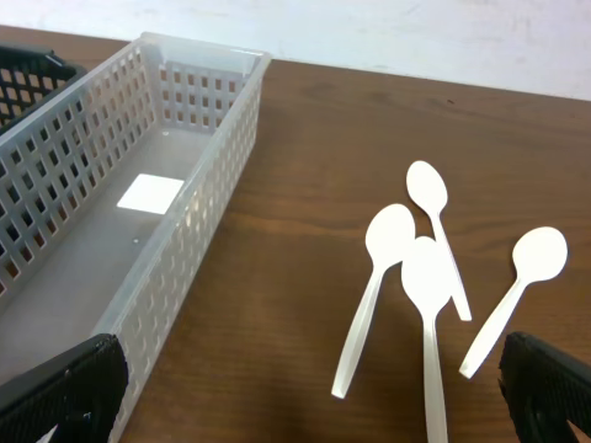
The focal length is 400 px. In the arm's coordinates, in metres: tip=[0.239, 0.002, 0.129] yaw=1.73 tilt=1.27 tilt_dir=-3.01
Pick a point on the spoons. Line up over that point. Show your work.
Spoons: pixel (349, 362)
Spot straight below the gripper: below the image
Error right in the image: about 0.039 m
Error up in the image: about 0.079 m
Image right, in the arm's axes = (cos(yaw), sin(yaw)) = (cos(1.73), sin(1.73)) = (-0.159, 0.987)
Image up, in the arm's axes = (-sin(yaw), cos(yaw)) = (-0.987, -0.159)
Move = error right * image right + error up * image up = 0.039 * (-0.159, 0.987) + 0.079 * (-0.987, -0.159) = (-0.084, 0.026) m
Target = tip + move = (0.239, 0.002) + (-0.084, 0.026) = (0.155, 0.028) m
Distance to move = sqrt((-0.084)^2 + 0.026^2) = 0.088 m
Lined up to begin with (within 0.02 m)? 0.088 >= 0.02, so no
